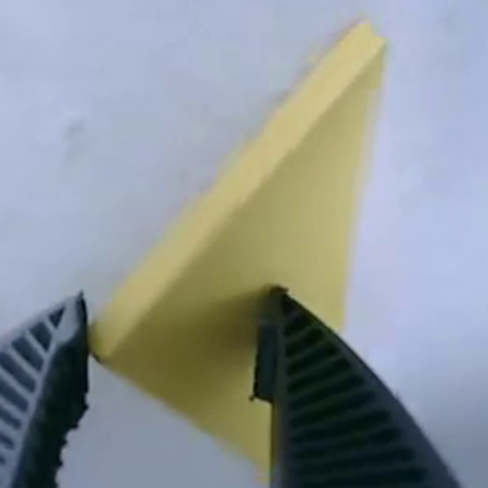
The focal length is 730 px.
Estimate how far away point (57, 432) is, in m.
0.10
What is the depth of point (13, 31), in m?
0.11
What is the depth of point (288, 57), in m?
0.11
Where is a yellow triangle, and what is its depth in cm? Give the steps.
Pixel: (175, 330)
Edges: (173, 405), (375, 99)
Apparent span = √((375 - 173)² + (405 - 99)²) = 367 px
Real span ≈ 6.0 cm
Depth = focal length · real span / apparent span = 730 · 6.0 / 367 = 11.9 cm
